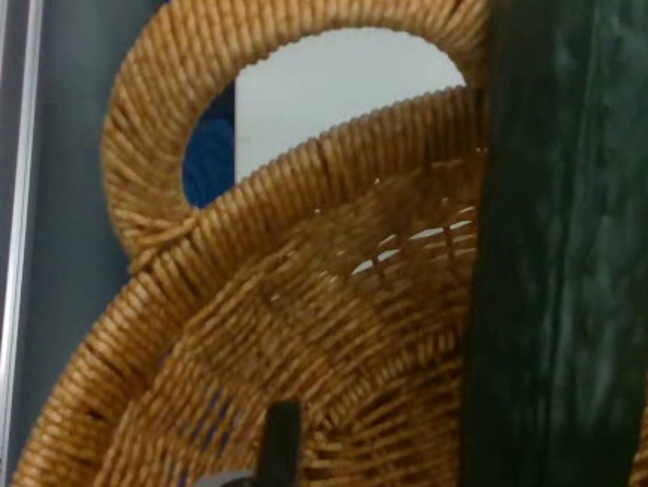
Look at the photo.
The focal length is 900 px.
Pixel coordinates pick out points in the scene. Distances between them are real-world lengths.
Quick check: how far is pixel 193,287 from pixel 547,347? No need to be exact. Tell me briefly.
94 millimeters or so.
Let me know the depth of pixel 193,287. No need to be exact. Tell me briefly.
227 millimeters.
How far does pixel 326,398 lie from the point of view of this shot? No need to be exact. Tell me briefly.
265 millimeters or so.
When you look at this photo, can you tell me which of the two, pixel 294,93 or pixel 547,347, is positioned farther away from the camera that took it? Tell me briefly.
Pixel 294,93 sits farther back.
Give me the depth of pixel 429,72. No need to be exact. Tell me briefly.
Roughly 340 millimeters.
